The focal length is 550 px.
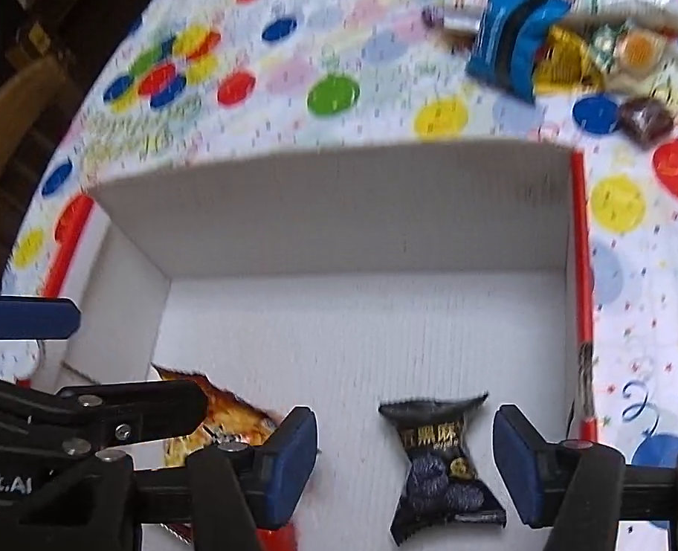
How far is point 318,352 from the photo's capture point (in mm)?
331

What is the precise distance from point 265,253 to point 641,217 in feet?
0.775

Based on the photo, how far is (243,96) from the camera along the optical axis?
478 millimetres

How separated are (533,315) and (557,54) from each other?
19.5 centimetres

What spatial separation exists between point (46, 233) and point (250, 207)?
0.284 meters

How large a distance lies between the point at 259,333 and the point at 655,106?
30.2 cm

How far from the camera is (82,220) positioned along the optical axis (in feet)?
1.008

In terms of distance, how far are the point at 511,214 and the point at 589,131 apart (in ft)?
0.442

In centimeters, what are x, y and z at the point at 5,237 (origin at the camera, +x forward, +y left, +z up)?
(66.4, 46.0, 5.3)

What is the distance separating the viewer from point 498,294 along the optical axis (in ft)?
1.030

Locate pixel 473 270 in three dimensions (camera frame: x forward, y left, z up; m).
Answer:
(0.322, -0.079, 0.003)

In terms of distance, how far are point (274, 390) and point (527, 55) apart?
0.925ft

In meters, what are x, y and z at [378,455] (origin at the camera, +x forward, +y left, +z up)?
(0.290, -0.020, -0.097)

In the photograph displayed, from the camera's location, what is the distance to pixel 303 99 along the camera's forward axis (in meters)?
0.451

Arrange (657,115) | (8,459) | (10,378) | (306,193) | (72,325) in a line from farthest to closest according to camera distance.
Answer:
1. (10,378)
2. (657,115)
3. (306,193)
4. (72,325)
5. (8,459)

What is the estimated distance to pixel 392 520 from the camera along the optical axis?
256mm

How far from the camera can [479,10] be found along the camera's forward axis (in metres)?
0.390

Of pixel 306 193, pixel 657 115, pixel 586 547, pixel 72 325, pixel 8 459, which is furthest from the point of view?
pixel 657 115

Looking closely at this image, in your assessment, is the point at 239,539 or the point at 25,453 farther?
the point at 25,453

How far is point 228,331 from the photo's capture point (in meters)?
0.359

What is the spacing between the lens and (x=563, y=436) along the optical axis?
0.263 metres

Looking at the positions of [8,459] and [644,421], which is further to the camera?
[644,421]

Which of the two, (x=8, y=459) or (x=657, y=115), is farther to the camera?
(x=657, y=115)
